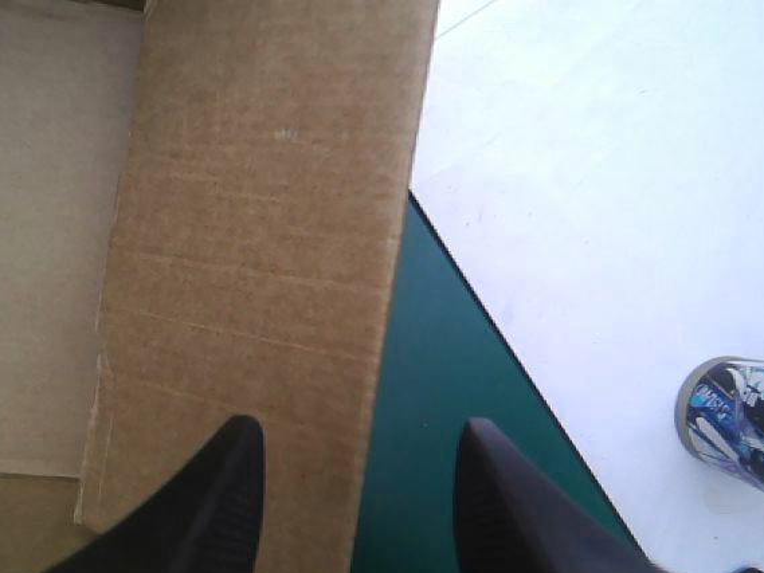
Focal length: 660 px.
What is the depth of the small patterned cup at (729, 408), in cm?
28.8
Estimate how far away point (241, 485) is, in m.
0.10
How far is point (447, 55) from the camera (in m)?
0.28
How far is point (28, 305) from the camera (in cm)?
24.8
